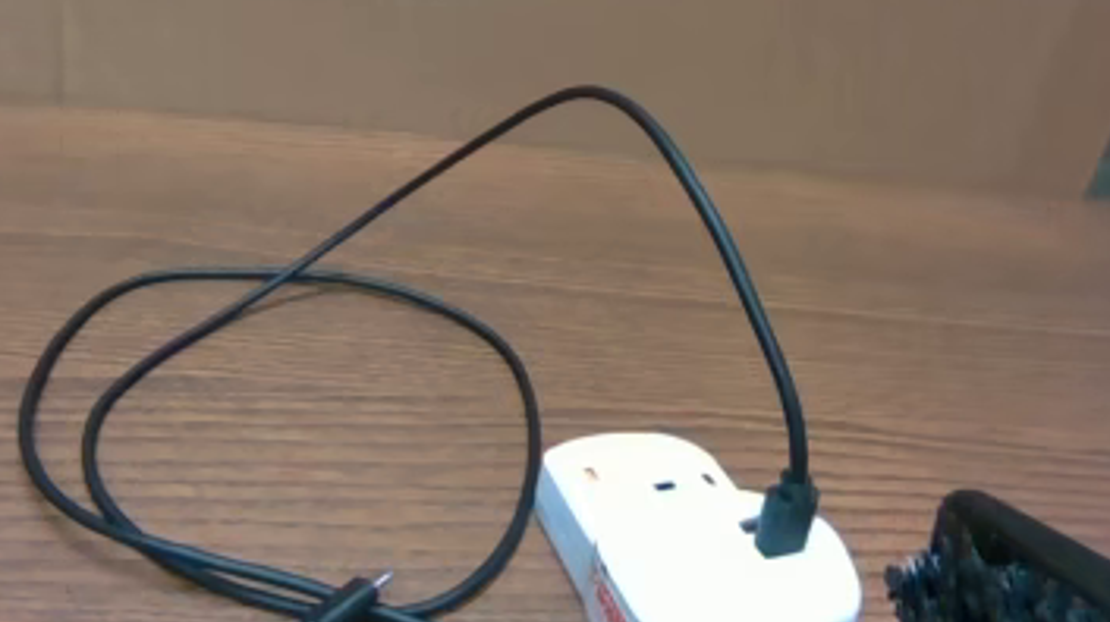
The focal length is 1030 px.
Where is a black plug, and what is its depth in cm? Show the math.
Location: (790, 497)
Opposite edges: (778, 553), (797, 477)
Size in the image = √((797 - 778)² + (553 - 477)²) = 78 px
True size ≈ 2.1 cm
Depth = focal length × true size / size in the image = 1030 × 2.1 / 78 = 27.7 cm
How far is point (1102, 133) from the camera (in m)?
0.646
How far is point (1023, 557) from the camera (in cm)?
8.1
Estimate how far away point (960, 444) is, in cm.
41.1
